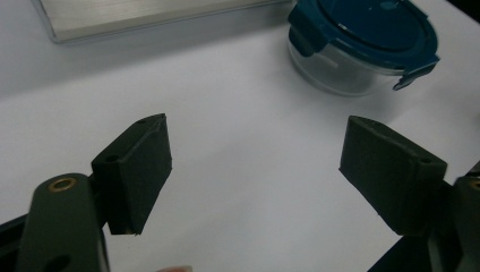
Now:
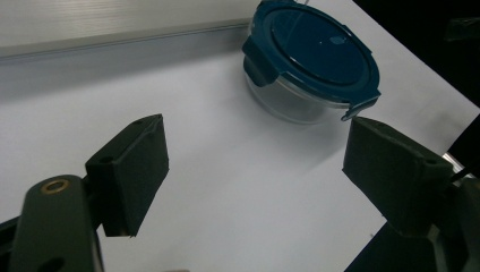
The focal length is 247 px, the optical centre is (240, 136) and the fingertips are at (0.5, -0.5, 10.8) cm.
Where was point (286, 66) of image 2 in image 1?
[335, 33]
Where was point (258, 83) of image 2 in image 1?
[305, 52]
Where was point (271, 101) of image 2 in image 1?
[316, 72]
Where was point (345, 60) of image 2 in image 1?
[398, 25]
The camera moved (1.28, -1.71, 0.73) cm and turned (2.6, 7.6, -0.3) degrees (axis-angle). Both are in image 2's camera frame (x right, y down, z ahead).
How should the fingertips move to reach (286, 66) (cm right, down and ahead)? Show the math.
Same point in image 1: (335, 33)
Lens distortion: small
With the camera's turn undone = (335, 33) rotated by (-2.6, -7.6, 0.3) degrees = (298, 50)
Shift in y = 50 - 66 = -16 px
Pixels from centre = 50 - 136 = -86 px
Depth = (focal length · move down - pixels from centre · move ahead) / shift = (247 · (-1.71) - (-86) · 0.73) / (-16) = (-422.37 - (-62.78)) / (-16) = -359.59 / (-16) = 22.5 cm
Right of the camera = (x - centre x) · depth / focal length = (286 - 240) · 22.5 / 247 = 4.2 cm
Down from the camera = (y - centre y) · depth / focal length = (66 - 136) · 22.5 / 247 = -6.4 cm
Offset = (right, down, depth) - fingertips = (4.2, -6.4, 22.5) - (0.5, -0.5, 10.8) = (3.7, -5.9, 11.7) cm
Between the fingers? no
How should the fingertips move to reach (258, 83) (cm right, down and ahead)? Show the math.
Same point in image 1: (305, 52)
Lens distortion: small
With the camera's turn undone = (305, 52) rotated by (-2.6, -7.6, 0.3) degrees = (271, 67)
Shift in y = 67 - 83 = -16 px
Pixels from centre = 67 - 136 = -69 px
Depth = (focal length · move down - pixels from centre · move ahead) / shift = (247 · (-1.71) - (-69) · 0.73) / (-16) = (-422.37 - (-50.37)) / (-16) = -372 / (-16) = 23.2 cm
Right of the camera = (x - centre x) · depth / focal length = (258 - 240) · 23.2 / 247 = 1.7 cm
Down from the camera = (y - centre y) · depth / focal length = (83 - 136) · 23.2 / 247 = -5.0 cm
Offset = (right, down, depth) - fingertips = (1.7, -5.0, 23.2) - (0.5, -0.5, 10.8) = (1.2, -4.5, 12.4) cm
Between the fingers? no
